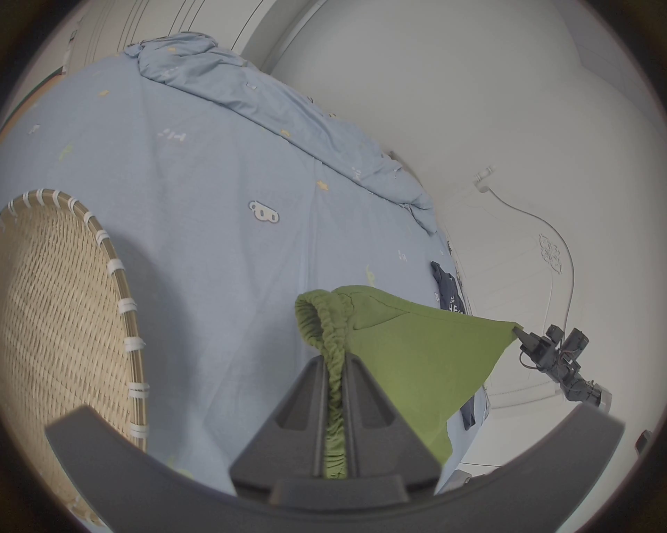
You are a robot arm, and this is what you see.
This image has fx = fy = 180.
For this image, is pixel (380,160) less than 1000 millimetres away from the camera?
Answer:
Yes.
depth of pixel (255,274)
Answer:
~214 millimetres.
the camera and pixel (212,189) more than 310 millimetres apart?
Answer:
No.
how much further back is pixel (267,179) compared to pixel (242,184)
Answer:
~40 millimetres.
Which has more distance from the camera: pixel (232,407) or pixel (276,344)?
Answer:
Pixel (276,344).
